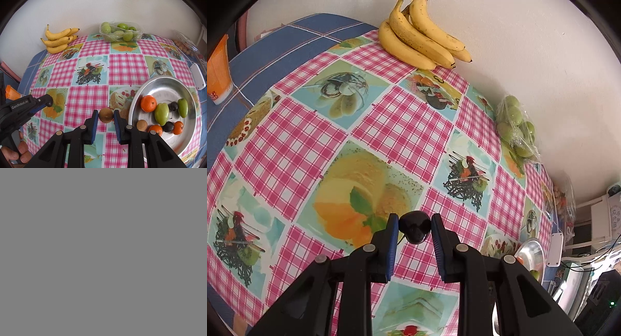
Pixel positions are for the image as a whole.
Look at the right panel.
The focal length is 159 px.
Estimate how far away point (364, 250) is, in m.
0.071
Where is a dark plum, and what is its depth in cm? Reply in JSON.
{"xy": [415, 229], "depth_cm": 11.5}
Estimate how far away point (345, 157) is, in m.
0.172
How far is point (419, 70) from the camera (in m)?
0.281
